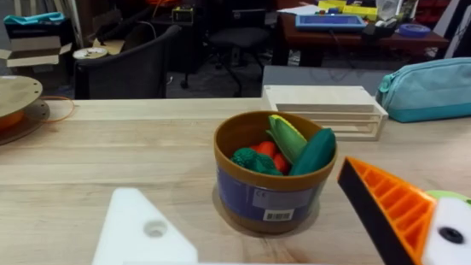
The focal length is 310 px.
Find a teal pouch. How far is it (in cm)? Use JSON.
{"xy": [424, 91], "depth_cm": 55.7}
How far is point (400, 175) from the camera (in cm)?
45.5
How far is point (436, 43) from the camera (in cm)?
131.2
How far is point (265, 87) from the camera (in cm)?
57.9
